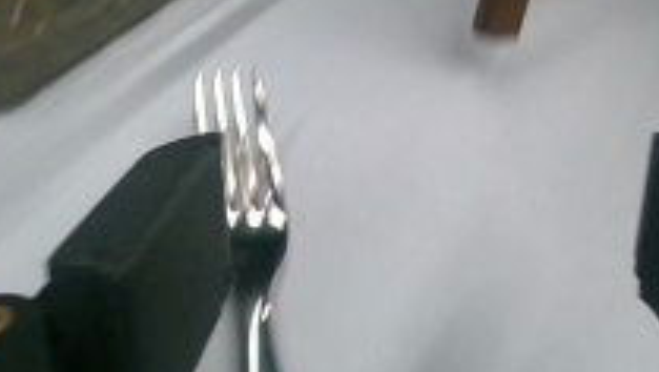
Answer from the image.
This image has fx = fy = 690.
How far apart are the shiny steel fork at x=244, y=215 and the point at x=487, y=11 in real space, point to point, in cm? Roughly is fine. 11 cm
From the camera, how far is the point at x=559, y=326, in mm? 175 mm
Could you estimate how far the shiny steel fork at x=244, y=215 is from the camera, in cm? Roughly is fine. 19 cm
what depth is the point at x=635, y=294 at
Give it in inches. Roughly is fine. 7 in
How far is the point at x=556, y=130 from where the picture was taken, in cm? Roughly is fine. 22 cm
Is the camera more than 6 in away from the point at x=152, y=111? Yep
